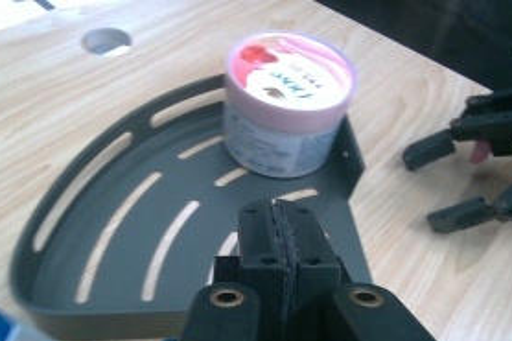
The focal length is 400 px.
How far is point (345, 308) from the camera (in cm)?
7.2
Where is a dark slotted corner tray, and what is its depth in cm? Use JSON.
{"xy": [155, 177], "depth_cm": 31.2}
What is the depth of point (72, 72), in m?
0.375
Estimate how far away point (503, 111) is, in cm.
30.4
